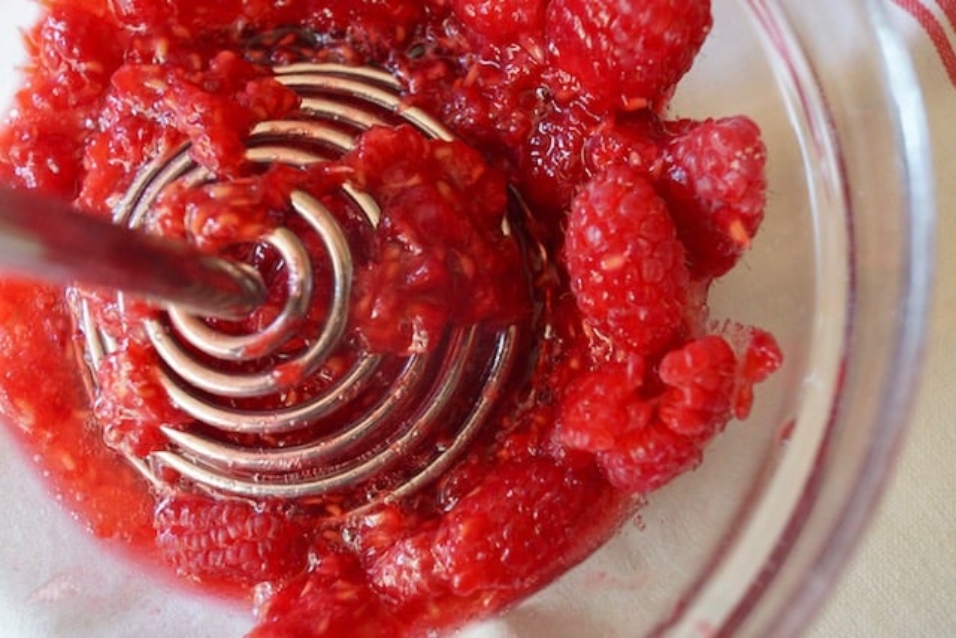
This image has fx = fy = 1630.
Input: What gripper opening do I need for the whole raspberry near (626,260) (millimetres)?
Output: Close to 14 mm.
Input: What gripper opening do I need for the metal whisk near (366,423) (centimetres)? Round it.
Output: About 6 cm, judging by the image.
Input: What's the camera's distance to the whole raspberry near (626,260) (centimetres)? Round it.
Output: 19 cm or so.
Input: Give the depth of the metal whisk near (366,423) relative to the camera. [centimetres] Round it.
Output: The camera is 22 cm from the metal whisk near (366,423).
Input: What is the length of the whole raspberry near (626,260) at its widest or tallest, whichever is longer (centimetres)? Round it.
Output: It measures roughly 2 cm.
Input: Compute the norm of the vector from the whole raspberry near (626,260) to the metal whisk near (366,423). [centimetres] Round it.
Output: Straight line: 5 cm.
